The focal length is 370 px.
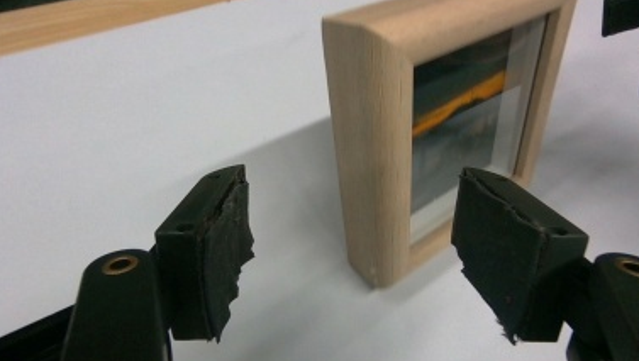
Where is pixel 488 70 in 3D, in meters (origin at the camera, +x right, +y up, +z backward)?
(0.075, 0.049, -0.163)

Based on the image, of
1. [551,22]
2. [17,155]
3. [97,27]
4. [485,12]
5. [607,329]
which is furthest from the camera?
[97,27]

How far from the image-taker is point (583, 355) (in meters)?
0.066

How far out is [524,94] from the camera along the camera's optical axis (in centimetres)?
18.1

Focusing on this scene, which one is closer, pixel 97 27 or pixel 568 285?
pixel 568 285

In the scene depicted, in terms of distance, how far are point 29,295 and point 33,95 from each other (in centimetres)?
14.3

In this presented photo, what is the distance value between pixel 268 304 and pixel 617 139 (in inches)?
10.97

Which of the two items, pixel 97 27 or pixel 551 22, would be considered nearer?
pixel 551 22

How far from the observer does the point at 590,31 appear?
1.195ft

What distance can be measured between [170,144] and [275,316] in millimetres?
125

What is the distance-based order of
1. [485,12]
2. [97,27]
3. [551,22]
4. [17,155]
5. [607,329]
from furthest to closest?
1. [97,27]
2. [17,155]
3. [551,22]
4. [485,12]
5. [607,329]

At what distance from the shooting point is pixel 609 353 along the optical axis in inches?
2.39

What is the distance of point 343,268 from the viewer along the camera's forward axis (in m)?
0.191

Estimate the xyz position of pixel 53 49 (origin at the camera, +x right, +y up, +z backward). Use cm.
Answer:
(-19.7, 9.7, -27.0)

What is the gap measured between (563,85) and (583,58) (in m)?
0.057

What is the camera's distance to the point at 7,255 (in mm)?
178

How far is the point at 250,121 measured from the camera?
246 mm

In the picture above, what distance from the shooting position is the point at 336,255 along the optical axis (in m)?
0.195

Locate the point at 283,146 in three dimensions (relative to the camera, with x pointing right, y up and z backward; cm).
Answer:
(-2.3, 2.2, -23.6)

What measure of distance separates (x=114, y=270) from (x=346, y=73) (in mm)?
94

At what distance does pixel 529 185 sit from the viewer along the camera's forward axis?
9.29 inches

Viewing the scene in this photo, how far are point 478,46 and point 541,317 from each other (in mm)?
115

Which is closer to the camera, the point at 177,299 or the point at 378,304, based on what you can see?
the point at 177,299
